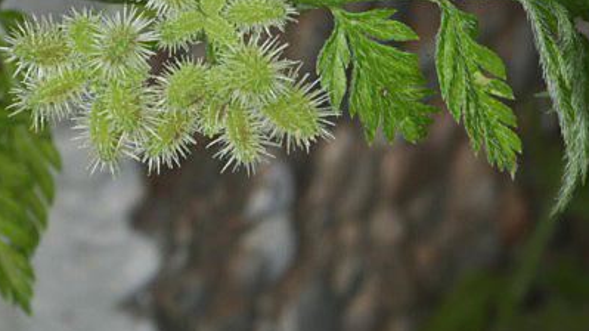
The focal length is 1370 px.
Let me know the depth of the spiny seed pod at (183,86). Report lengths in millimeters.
77

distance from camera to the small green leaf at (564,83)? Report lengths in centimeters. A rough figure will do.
8

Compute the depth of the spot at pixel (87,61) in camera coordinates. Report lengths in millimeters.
80

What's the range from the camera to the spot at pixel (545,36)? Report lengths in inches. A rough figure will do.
3

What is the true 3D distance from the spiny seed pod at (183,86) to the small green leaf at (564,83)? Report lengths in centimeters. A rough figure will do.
2

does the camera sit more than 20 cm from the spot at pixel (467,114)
no

